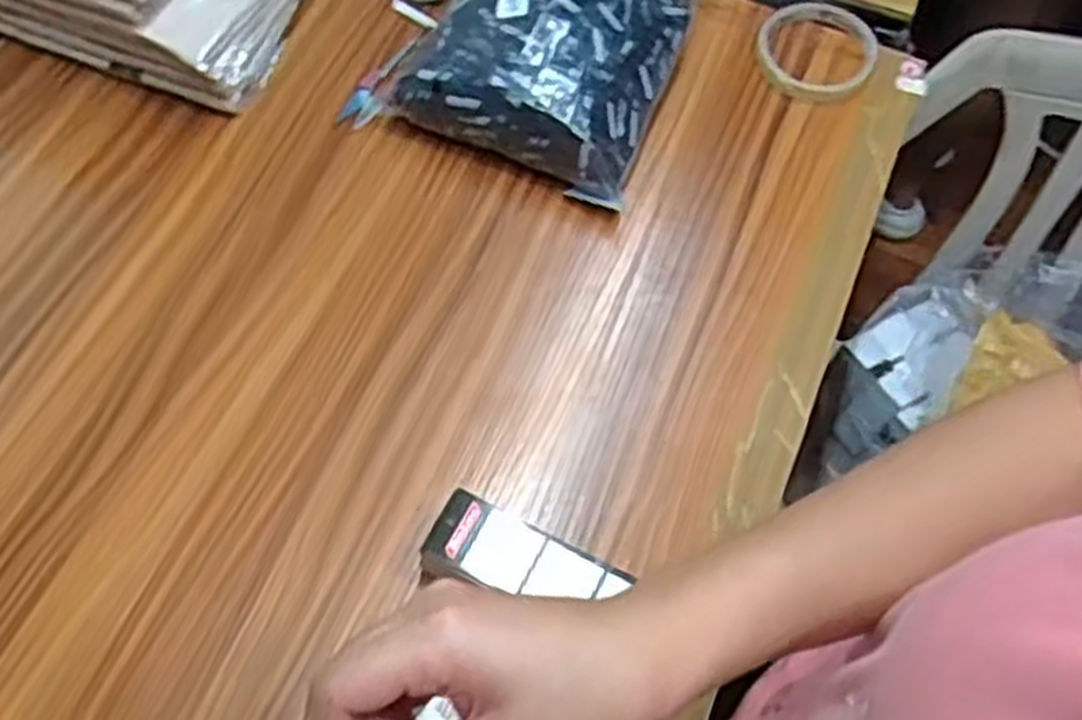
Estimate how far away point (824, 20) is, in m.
0.73
